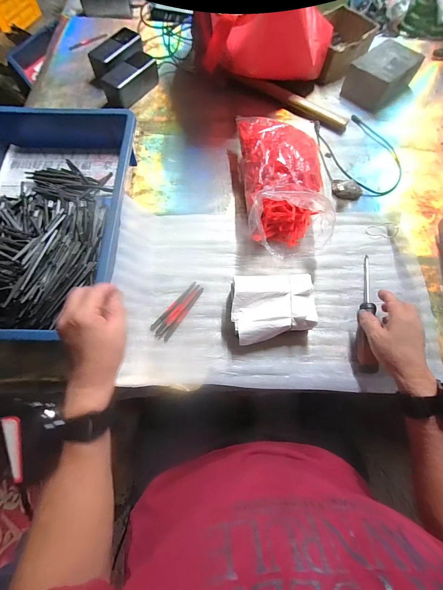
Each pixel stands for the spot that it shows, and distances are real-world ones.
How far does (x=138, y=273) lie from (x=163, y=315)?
8.1 centimetres

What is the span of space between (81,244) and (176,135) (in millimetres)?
338

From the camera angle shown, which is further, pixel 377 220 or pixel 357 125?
pixel 357 125

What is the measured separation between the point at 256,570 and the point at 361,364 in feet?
0.97

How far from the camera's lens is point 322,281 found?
472mm

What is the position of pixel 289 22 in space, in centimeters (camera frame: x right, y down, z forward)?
(12.4, -49.4, 49.1)

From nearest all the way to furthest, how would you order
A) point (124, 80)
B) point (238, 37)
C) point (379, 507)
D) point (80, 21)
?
1. point (379, 507)
2. point (238, 37)
3. point (124, 80)
4. point (80, 21)

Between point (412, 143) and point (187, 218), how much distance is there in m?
0.53

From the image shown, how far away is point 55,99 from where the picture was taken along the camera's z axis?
2.042 feet

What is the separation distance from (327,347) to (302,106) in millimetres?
532

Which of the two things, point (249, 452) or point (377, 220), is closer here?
point (249, 452)

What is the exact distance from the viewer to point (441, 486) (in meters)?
0.29

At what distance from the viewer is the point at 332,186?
0.54 m

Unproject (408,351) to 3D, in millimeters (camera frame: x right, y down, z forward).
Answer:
(232, 71, 338)

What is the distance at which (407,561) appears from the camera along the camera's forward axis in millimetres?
190

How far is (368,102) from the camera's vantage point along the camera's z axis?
0.62 m

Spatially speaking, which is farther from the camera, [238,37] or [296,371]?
[238,37]

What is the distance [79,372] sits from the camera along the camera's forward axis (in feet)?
0.90

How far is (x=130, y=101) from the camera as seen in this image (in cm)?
60.6

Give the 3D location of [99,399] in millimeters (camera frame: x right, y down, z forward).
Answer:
(-122, 104, 271)

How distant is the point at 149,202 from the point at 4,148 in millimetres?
320

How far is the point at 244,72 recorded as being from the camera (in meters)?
0.54

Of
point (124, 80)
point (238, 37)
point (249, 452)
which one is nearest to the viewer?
point (249, 452)
